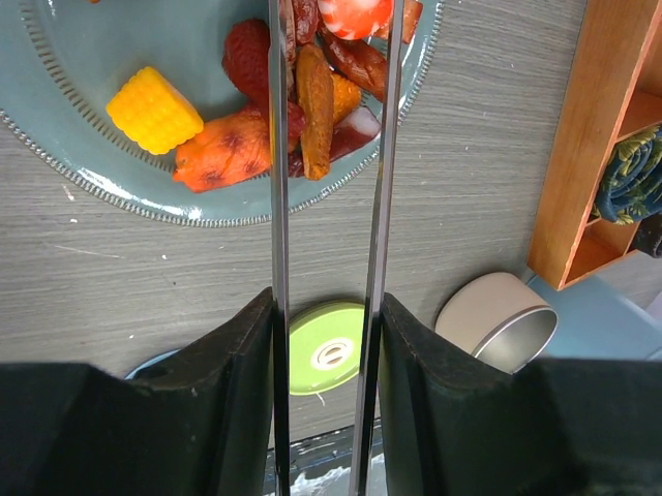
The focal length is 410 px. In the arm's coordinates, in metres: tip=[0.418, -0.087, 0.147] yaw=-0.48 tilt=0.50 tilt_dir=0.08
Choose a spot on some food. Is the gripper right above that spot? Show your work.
Food: at (310, 103)
Where the gripper would land: (249, 180)
Error right in the image: about 0.026 m
Error up in the image: about 0.046 m
Image right, in the arm's axes = (cos(yaw), sin(yaw)) = (cos(-0.48), sin(-0.48)) = (0.887, -0.462)
Image up, in the arm's axes = (-sin(yaw), cos(yaw)) = (0.462, 0.887)
Move = error right * image right + error up * image up = 0.026 * (0.887, -0.462) + 0.046 * (0.462, 0.887) = (0.044, 0.029) m
Target = tip + move = (0.418, -0.087) + (0.044, 0.029) = (0.462, -0.058) m
Length of the move = sqrt(0.044^2 + 0.029^2) = 0.053 m
Lined up (within 0.02 m)? 0.053 >= 0.02, so no
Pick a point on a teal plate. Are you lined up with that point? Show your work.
Teal plate: at (62, 62)
Where the gripper would land: (249, 180)
Error right in the image: about -0.073 m
Error up in the image: about 0.064 m
Image right, in the arm's axes = (cos(yaw), sin(yaw)) = (cos(-0.48), sin(-0.48)) = (0.887, -0.462)
Image up, in the arm's axes = (-sin(yaw), cos(yaw)) = (0.462, 0.887)
Move = error right * image right + error up * image up = -0.073 * (0.887, -0.462) + 0.064 * (0.462, 0.887) = (-0.035, 0.090) m
Target = tip + move = (0.418, -0.087) + (-0.035, 0.090) = (0.383, 0.003) m
Length of the move = sqrt((-0.035)^2 + 0.090^2) = 0.097 m
Lined up (within 0.02 m)? 0.097 >= 0.02, so no
